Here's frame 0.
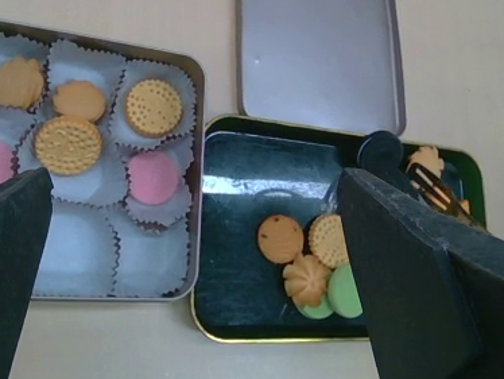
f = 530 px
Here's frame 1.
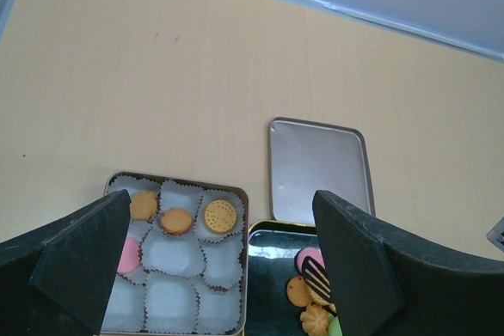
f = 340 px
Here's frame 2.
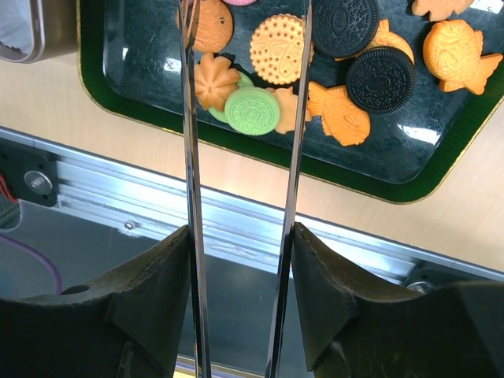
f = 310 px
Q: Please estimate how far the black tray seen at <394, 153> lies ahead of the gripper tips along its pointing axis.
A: about 0.117 meters
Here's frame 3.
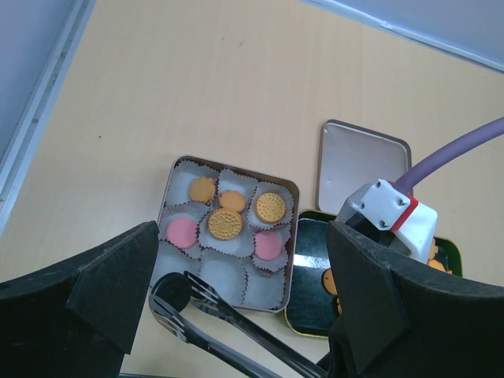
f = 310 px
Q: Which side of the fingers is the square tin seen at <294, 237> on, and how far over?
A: 0.063 meters right
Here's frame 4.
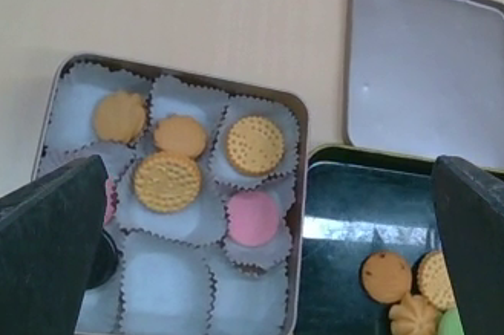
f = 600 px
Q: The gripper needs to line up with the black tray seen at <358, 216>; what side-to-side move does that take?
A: 0.060 meters right
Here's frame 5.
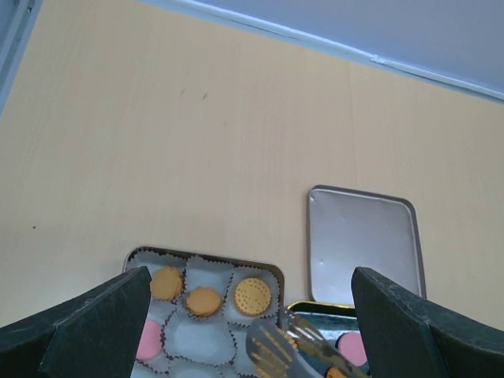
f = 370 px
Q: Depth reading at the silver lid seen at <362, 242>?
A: about 0.549 meters
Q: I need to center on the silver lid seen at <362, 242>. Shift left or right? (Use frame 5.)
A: right
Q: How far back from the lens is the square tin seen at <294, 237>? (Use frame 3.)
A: about 0.432 meters
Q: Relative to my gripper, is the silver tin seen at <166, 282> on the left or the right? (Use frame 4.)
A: left
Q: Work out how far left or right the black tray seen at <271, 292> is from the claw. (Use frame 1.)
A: 0.057 meters right
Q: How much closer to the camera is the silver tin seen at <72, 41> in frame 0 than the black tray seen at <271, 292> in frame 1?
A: 0.070 meters
